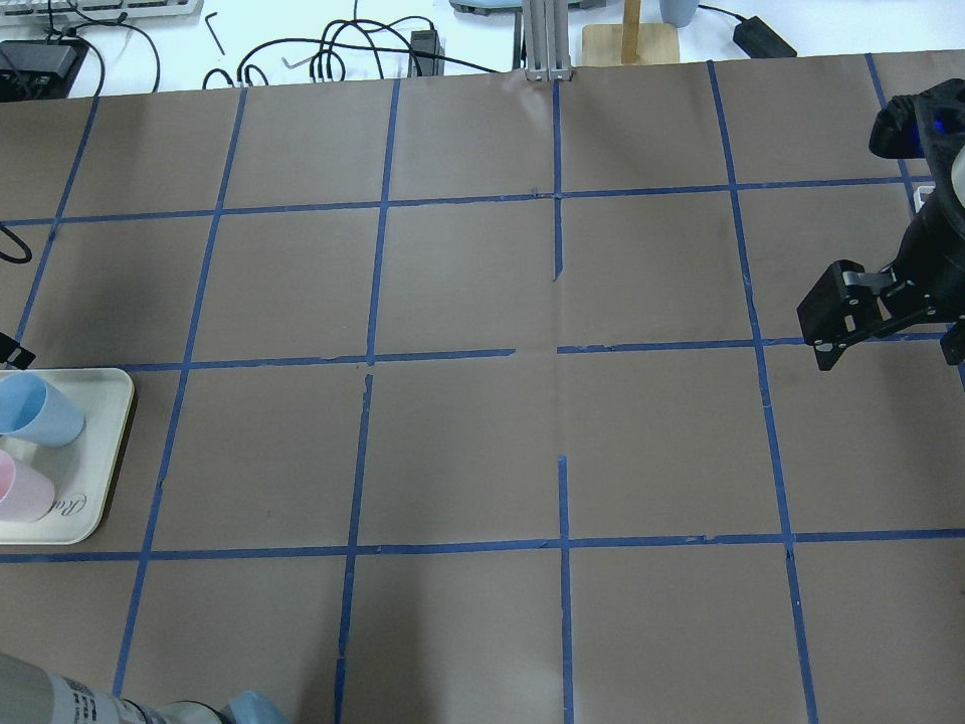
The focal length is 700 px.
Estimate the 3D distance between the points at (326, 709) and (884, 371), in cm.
73.5
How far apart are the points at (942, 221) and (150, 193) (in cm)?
104.7
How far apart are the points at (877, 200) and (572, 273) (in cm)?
42.4
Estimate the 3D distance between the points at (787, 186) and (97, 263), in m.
0.967
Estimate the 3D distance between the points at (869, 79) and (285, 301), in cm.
89.5
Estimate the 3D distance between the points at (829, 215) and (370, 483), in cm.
68.9
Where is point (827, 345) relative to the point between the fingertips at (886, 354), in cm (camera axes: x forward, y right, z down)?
-3.1, -5.4, -0.6
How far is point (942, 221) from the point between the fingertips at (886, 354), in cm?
16.4
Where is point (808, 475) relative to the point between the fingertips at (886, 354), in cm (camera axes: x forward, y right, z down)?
29.6, 5.5, 13.5
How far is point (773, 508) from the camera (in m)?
0.794
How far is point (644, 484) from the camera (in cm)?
80.5
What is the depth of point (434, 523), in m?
0.801
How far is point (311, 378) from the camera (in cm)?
89.1
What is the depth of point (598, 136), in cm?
102.8
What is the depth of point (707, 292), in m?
0.905
